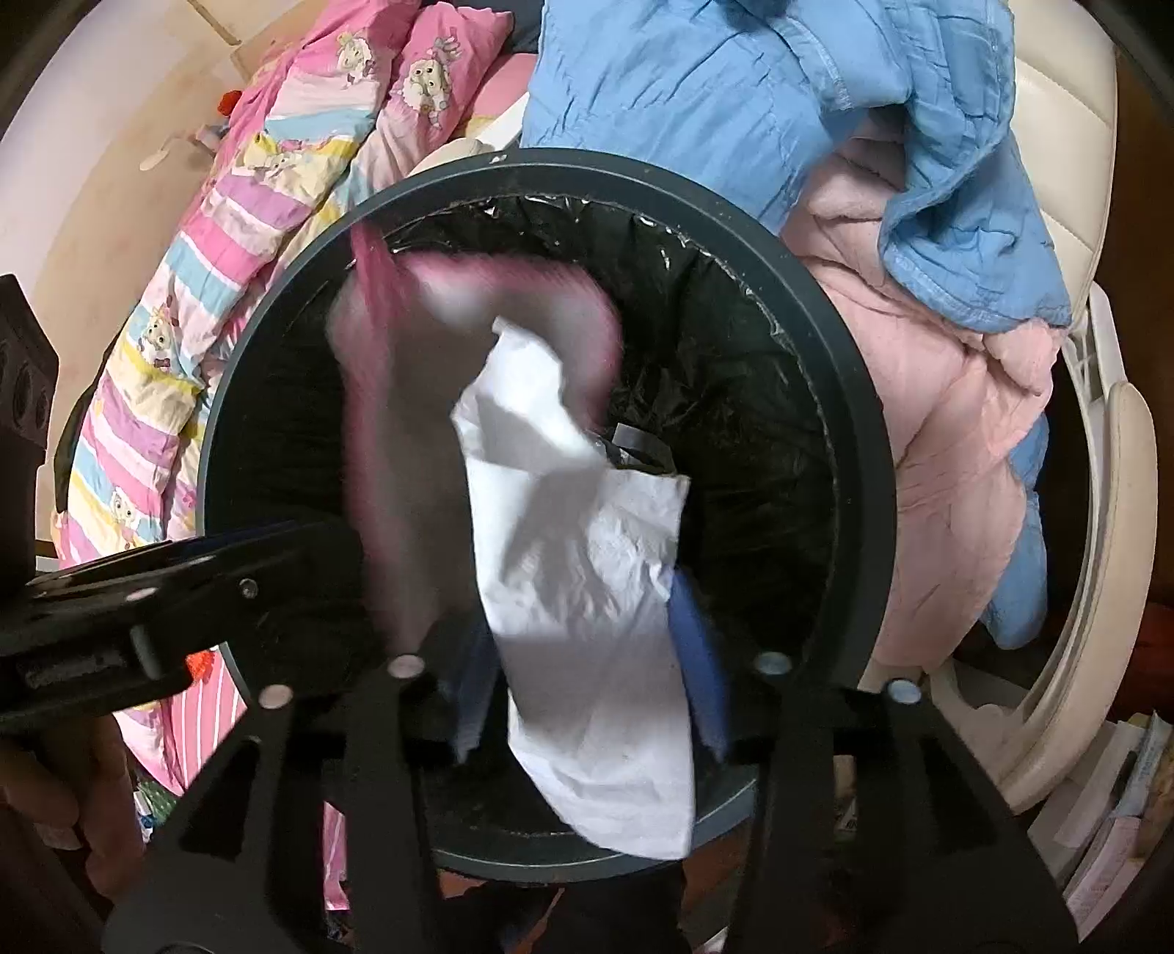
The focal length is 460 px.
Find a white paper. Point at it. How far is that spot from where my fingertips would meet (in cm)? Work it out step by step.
Where the fingertips would meet: at (592, 596), depth ~ 12.9 cm
White paper: at (572, 538), depth ~ 10.3 cm
Ahead = object depth - fingertip depth = 10.3 - 12.9 = -2.6 cm
Right of the fingertips ~ -0.5 cm
Down from the fingertips ~ -2.1 cm
Total distance = sqrt(ahead**2 + right**2 + down**2) = sqrt((-2.6)**2 + (-0.5)**2 + (-2.1)**2) = 3.4 cm
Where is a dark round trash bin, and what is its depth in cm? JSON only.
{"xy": [743, 369], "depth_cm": 16.4}
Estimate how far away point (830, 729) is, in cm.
5.5
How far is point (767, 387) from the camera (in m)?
0.15
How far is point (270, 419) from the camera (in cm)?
17.7
